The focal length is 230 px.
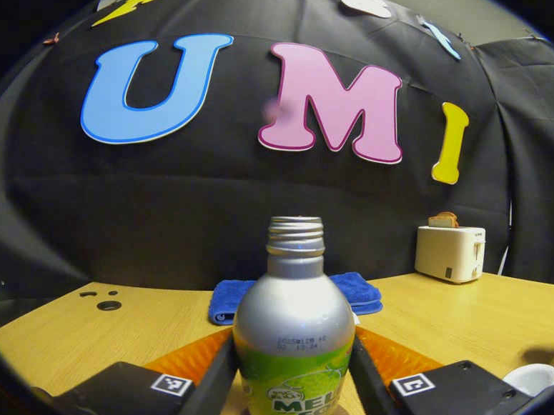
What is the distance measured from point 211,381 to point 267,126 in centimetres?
40.3

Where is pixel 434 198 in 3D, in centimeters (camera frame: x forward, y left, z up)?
(54.5, -44.9, 3.9)

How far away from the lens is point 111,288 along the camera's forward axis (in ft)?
1.206

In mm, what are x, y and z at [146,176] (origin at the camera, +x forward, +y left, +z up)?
(353, 229, 66)

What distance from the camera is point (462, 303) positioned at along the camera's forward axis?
0.307m

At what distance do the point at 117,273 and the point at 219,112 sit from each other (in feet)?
1.347

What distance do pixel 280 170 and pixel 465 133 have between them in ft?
2.236

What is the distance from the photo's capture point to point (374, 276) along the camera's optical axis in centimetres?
54.0

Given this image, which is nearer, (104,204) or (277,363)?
(277,363)

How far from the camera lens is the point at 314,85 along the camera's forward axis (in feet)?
1.289

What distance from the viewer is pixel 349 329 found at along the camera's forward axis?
87 millimetres

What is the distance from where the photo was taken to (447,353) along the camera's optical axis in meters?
0.162

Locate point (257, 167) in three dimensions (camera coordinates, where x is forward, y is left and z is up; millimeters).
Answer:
(401, 35, 81)

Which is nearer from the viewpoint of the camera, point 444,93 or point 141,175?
point 141,175

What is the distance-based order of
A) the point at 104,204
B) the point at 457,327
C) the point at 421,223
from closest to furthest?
the point at 457,327
the point at 104,204
the point at 421,223

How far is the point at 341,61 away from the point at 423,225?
535 millimetres

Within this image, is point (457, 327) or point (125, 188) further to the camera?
point (125, 188)

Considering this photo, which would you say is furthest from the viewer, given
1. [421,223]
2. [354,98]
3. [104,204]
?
[421,223]

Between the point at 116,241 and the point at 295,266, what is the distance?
0.417 meters

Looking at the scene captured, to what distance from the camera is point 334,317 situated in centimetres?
8.4

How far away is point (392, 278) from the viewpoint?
54.2 centimetres

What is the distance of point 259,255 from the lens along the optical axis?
17.27 inches

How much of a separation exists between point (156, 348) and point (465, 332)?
0.434m
